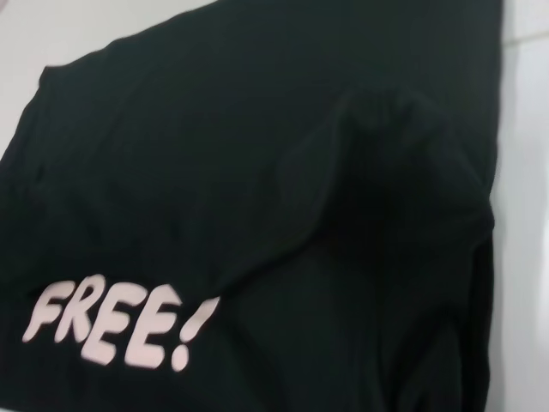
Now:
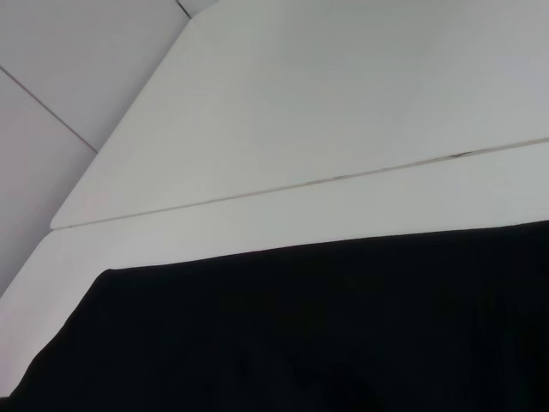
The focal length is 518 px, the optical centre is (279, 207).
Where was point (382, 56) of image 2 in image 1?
out of view
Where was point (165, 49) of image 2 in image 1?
out of view
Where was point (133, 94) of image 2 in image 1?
out of view
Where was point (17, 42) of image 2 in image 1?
out of view
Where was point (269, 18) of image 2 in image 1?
out of view
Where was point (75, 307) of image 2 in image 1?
out of view
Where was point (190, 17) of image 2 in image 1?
out of view
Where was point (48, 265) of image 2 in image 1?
out of view
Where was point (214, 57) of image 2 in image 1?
out of view
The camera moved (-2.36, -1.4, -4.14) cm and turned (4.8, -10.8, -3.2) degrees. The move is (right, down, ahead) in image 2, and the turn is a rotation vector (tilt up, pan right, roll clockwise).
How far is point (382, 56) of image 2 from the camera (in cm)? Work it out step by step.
Same point in image 1: out of view, so can't triangulate
Depth ≈ 56.9 cm
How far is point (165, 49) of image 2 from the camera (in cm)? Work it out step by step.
Same point in image 1: out of view, so can't triangulate
Depth ≈ 112.0 cm
